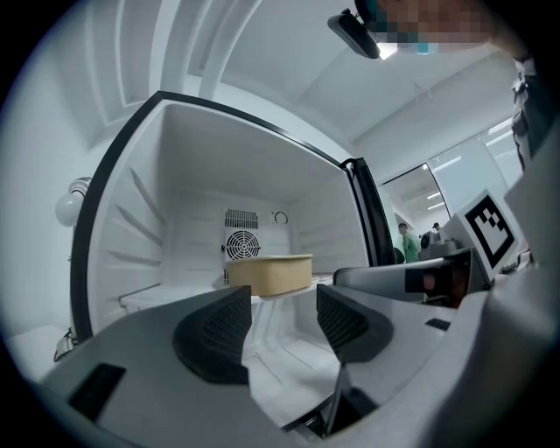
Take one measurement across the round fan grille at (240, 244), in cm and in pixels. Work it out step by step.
Real span ≈ 8.1 cm
Edge pixels: (225, 247), (257, 242)
Span in the image = √((257 - 225)² + (247 - 242)²) = 32 px
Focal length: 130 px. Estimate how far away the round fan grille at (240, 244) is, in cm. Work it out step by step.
Distance = focal length · real span / span in the image = 130 · 8.1 / 32 = 32.9 cm
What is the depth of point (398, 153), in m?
1.723
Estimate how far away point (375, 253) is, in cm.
23.4
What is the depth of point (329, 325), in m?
0.071
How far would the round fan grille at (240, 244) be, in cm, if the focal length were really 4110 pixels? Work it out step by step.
Distance = focal length · real span / span in the image = 4110 · 8.1 / 32 = 1040.3 cm
